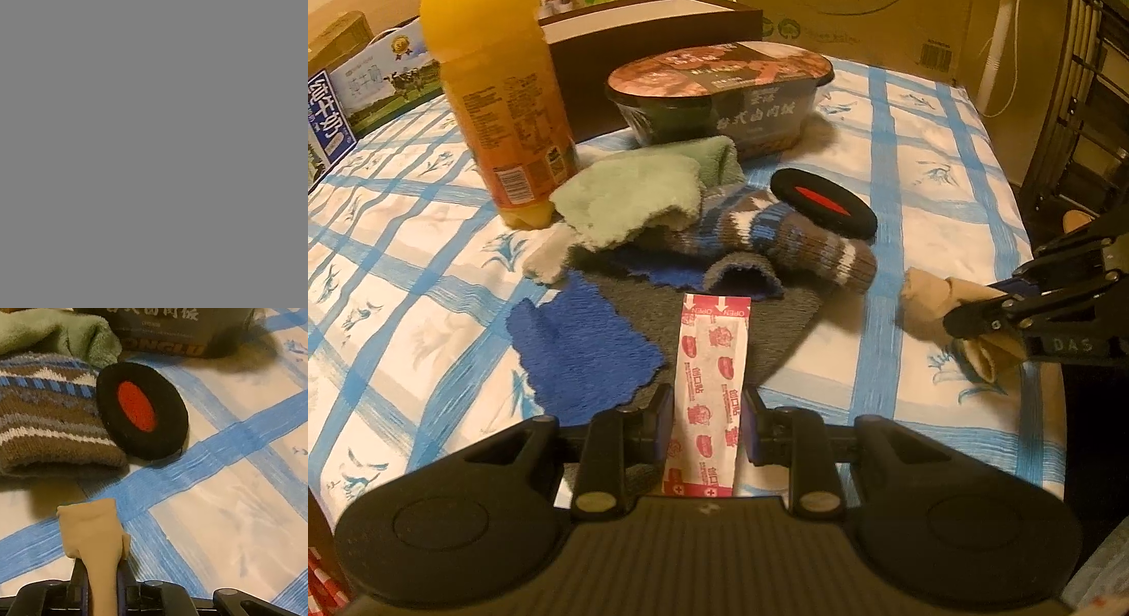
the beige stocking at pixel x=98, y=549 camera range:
0.135 meters
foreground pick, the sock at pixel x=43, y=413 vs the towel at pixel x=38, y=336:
The sock
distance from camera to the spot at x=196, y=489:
0.222 meters
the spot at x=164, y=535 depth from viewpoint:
0.200 meters
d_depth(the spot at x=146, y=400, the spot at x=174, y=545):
0.056 meters
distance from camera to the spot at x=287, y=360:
0.326 meters
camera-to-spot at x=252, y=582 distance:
0.181 meters
